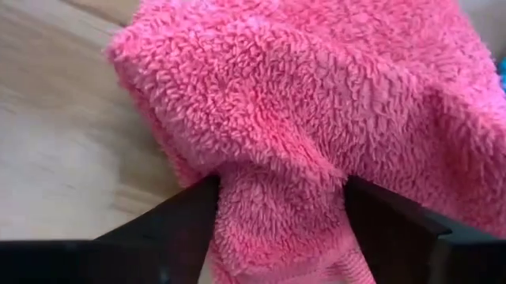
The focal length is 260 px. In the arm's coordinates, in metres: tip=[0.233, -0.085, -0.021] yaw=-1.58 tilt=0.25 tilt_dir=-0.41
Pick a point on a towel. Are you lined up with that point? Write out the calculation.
Towel: at (277, 213)
Going straight down, the gripper lands at: (282, 186)
Error right in the picture ≈ -0.005 m
Error up in the picture ≈ -0.005 m
Picture right, in the arm's axes = (cos(yaw), sin(yaw)) = (cos(-1.58), sin(-1.58)) = (-0.009, -1.000)
Picture up, in the arm's axes = (-sin(yaw), cos(yaw)) = (1.000, -0.009)
Move = error right · picture right + error up · picture up = -0.005 · (-0.009, -1.000) + (-0.005) · (1.000, -0.009) = (-0.005, 0.005) m
Target = tip + move = (0.233, -0.085) + (-0.005, 0.005) = (0.228, -0.080) m
Length of the move = √((-0.005)² + 0.005²) = 0.007 m
Lined up (within 0.02 m)? 0.007 < 0.02, so yes
